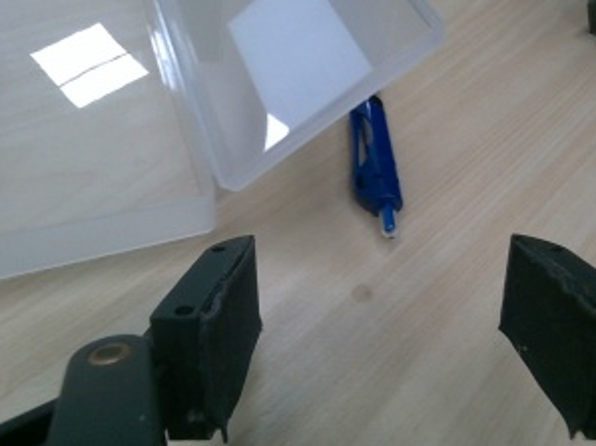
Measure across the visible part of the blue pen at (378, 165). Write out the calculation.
Actual size ≈ 1.6 cm
Edges: (351, 171), (394, 163)
Size in pixels = √((394 - 351)² + (171 - 163)²) = 44 px
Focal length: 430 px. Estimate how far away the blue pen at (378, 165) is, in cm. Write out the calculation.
Distance = focal length · actual size / size in pixels = 430 · 1.6 / 44 = 15.6 cm
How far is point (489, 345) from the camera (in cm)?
13.2
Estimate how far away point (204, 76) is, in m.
0.145
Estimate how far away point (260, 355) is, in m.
0.118
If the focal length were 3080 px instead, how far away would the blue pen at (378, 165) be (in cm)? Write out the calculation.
Distance = focal length · actual size / size in pixels = 3080 · 1.6 / 44 = 112.0 cm
